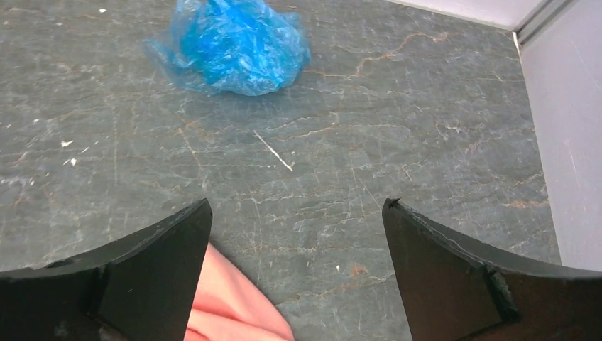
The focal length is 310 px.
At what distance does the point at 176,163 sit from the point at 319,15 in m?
0.31

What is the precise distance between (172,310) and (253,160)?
0.875 ft

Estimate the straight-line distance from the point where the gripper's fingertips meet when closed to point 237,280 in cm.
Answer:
18.2

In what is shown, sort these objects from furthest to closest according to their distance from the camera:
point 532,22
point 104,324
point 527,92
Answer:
point 532,22
point 527,92
point 104,324

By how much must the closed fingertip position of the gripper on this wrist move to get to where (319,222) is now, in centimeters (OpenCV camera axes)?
(2.5, 4.1, 19.7)

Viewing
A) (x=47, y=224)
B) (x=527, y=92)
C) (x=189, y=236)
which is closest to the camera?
(x=189, y=236)

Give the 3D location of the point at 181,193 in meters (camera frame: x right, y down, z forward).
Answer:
(-0.130, 0.024, 0.337)

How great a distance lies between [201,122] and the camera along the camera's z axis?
373 mm

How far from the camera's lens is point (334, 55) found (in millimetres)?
443

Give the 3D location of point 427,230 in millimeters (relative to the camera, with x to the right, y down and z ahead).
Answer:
(43, 20, 102)

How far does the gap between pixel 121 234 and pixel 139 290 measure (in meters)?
0.27

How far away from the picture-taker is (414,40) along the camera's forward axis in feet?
1.57

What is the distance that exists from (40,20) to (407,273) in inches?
20.58

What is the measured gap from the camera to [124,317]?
7.7 cm

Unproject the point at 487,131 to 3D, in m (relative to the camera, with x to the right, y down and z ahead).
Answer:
(0.266, -0.056, 0.431)

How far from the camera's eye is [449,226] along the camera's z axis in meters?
0.37

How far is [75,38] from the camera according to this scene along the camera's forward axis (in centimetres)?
39.2

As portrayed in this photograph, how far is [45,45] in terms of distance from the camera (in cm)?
38.2

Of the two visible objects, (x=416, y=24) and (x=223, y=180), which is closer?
(x=223, y=180)

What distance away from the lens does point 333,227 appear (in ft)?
1.14

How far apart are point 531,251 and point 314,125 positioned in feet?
1.01

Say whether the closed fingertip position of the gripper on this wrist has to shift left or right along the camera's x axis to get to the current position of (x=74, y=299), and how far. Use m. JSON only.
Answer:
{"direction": "left", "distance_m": 0.043}

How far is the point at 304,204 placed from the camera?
0.35m

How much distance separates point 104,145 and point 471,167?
45.4 centimetres

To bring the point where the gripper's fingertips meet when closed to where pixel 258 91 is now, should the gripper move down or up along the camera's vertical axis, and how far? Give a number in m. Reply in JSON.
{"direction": "up", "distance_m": 0.101}

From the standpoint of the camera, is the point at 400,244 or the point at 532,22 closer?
the point at 400,244
